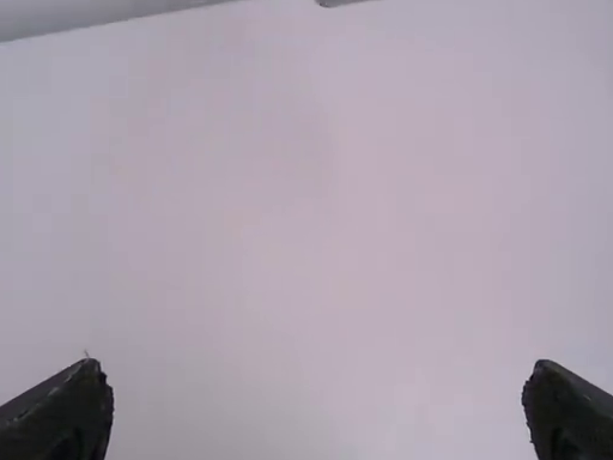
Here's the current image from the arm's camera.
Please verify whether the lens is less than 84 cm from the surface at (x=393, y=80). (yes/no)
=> yes
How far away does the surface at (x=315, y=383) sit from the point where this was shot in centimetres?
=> ~27.4 cm
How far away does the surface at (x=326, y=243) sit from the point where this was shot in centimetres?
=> ~31.2 cm
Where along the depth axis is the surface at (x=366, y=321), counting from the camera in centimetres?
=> ~29.0 cm
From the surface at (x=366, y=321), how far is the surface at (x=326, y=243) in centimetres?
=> ~5.8 cm
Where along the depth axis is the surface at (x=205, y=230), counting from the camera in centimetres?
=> ~31.4 cm
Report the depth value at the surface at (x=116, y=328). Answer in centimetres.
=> ~28.4 cm
